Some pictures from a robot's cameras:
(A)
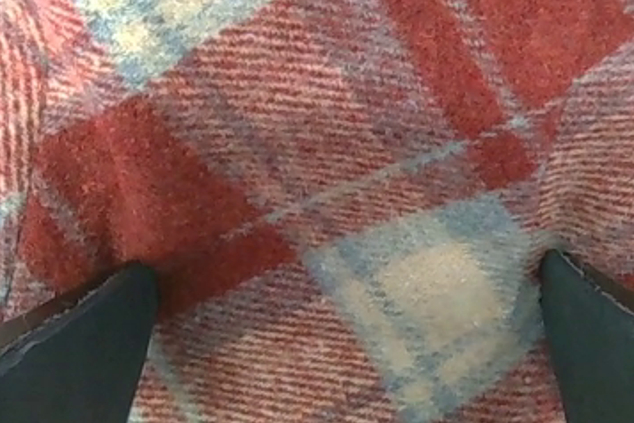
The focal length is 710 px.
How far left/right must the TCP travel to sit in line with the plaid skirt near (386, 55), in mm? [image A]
Right: 8 mm.
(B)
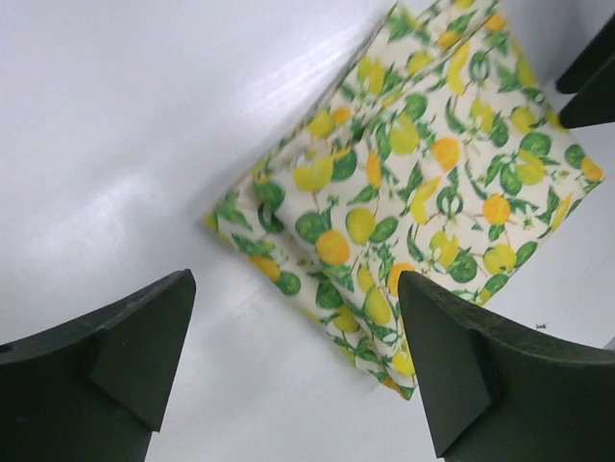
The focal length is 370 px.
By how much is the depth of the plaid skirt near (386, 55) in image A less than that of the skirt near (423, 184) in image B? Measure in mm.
103 mm.
